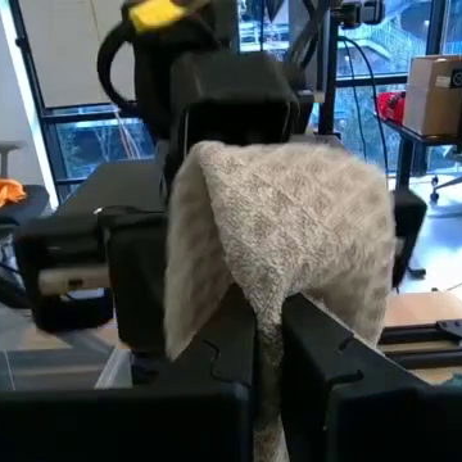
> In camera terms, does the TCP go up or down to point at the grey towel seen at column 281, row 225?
Up
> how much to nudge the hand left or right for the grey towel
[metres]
Right by 0.002 meters
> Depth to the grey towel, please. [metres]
Approximately 0.099 meters
